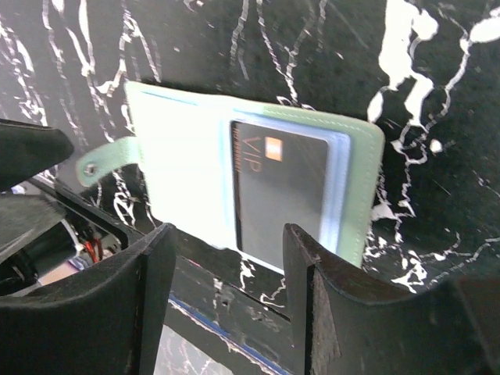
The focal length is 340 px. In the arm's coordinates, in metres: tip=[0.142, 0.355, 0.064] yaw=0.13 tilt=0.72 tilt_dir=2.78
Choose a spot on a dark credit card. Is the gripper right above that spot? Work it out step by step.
Dark credit card: pixel (280, 158)
Spot straight below the gripper: (274, 194)
Gap right in the image ≈ 0.002 m
Gap up in the image ≈ 0.021 m
Image right, in the arm's axes = (cos(yaw), sin(yaw)) = (cos(0.13), sin(0.13)) = (0.992, 0.130)
Image up, in the arm's axes = (-sin(yaw), cos(yaw)) = (-0.130, 0.992)
Move = gap right × image right + gap up × image up = 0.002 × (0.992, 0.130) + 0.021 × (-0.130, 0.992) = (-0.001, 0.021) m
New position = tip + move = (0.142, 0.355) + (-0.001, 0.021) = (0.141, 0.376) m
Length of the move = √((-0.001)² + 0.021²) = 0.021 m
Lined up (within 0.02 m)? 0.021 ≥ 0.02, so no
